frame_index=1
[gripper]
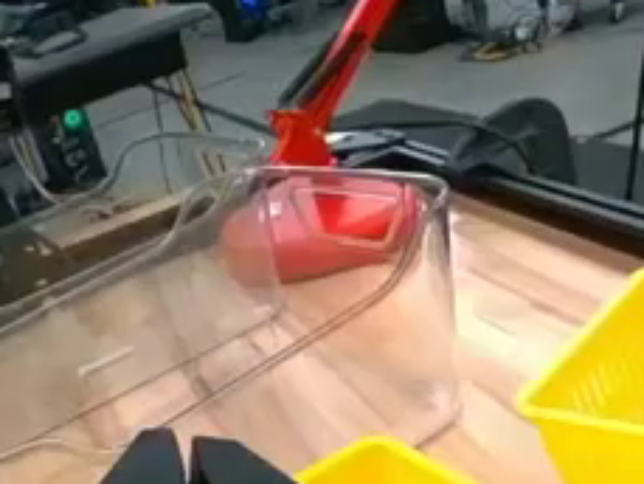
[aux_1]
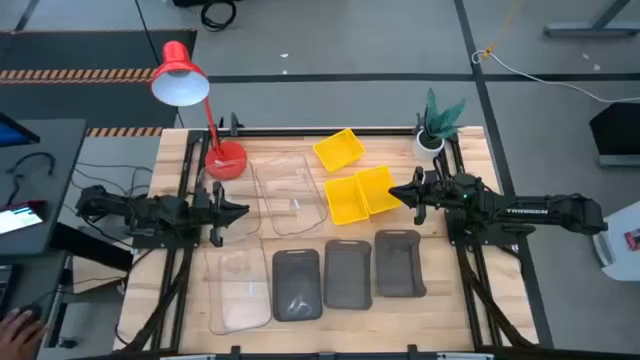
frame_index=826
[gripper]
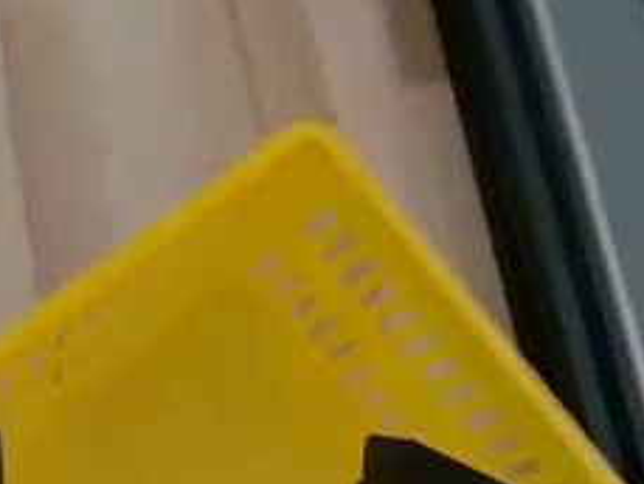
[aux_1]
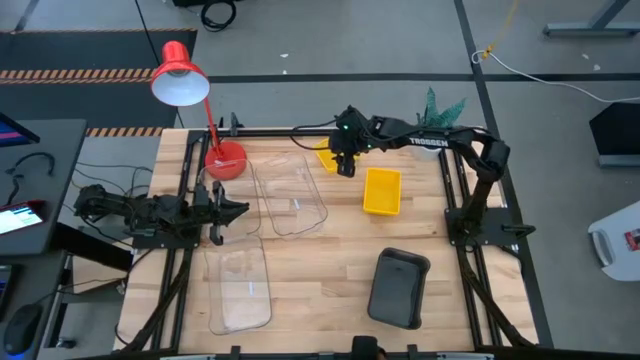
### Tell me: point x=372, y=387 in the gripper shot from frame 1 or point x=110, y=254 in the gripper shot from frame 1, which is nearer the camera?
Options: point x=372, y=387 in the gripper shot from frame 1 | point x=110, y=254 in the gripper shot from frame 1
point x=372, y=387 in the gripper shot from frame 1

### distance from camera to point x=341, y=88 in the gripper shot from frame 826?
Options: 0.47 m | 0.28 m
0.28 m

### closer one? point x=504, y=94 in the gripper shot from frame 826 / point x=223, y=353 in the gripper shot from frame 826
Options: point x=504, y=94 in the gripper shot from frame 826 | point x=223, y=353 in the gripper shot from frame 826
point x=223, y=353 in the gripper shot from frame 826

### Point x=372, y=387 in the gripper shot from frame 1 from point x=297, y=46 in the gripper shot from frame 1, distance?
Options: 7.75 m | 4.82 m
4.82 m

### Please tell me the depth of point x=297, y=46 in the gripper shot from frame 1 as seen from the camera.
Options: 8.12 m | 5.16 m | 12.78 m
5.16 m

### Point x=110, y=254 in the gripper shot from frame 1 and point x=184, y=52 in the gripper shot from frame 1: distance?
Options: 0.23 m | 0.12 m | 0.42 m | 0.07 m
0.42 m

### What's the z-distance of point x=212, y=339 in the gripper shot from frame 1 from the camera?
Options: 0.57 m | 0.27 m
0.57 m

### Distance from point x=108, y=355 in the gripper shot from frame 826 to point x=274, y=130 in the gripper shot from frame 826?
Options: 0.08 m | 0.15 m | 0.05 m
0.08 m

